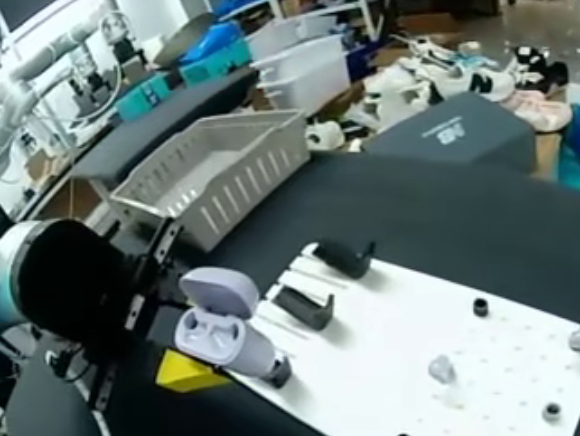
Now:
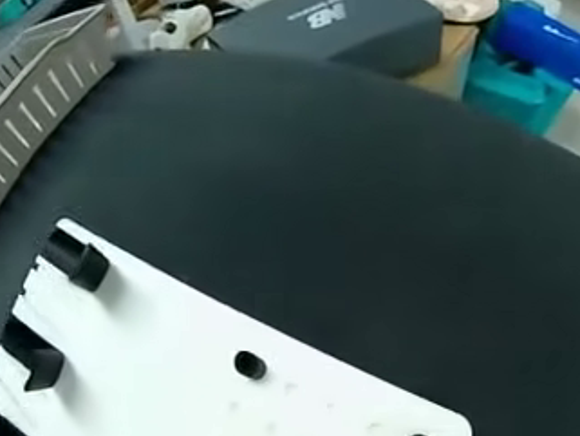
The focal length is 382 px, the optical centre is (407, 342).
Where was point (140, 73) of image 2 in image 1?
[332, 164]
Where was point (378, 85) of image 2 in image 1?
[518, 177]
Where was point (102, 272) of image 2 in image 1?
[366, 267]
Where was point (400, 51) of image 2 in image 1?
[509, 159]
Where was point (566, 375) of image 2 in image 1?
out of view
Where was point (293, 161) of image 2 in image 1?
[480, 218]
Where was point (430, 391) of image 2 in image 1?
out of view
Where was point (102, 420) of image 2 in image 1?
[360, 346]
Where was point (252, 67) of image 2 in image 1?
[432, 165]
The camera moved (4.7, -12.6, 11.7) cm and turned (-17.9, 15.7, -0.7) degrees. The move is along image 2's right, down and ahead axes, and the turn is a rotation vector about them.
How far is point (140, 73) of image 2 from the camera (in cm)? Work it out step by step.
In image 1: (332, 164)
Lens distortion: too large to triangulate
Depth ≈ 22.2 cm
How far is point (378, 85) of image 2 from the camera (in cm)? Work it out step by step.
In image 1: (518, 177)
Lens distortion: too large to triangulate
Depth ≈ 21.6 cm
